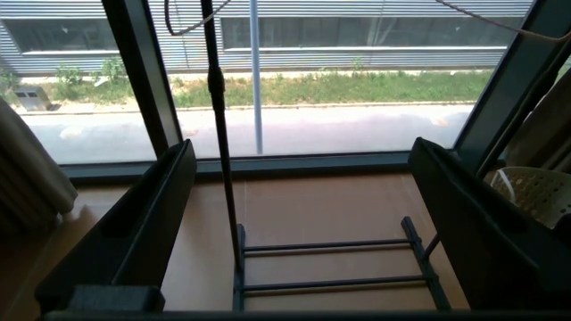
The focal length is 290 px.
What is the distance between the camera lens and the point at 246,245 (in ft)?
4.234

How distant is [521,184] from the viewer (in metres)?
1.258

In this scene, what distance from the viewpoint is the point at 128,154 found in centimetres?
157.3

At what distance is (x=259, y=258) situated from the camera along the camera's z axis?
1.253m

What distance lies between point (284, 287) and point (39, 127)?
4.598ft

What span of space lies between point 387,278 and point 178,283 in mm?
846

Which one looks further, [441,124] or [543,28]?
[441,124]

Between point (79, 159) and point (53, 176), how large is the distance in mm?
320

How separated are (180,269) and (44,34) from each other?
1.084m

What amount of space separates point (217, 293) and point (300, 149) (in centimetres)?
84.7

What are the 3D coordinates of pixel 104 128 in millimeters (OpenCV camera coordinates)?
(-896, -163, 1454)

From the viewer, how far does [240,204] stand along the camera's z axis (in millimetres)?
1455

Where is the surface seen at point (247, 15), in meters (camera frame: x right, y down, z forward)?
(-0.139, -0.567, 1.130)

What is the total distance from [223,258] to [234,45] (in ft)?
2.957

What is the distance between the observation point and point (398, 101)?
146.4 cm

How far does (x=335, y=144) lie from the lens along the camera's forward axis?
64.34 inches

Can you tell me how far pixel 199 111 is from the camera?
1417mm

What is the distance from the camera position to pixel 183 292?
3.753 feet

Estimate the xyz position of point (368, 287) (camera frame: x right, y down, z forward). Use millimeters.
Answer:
(342, 507, 1163)
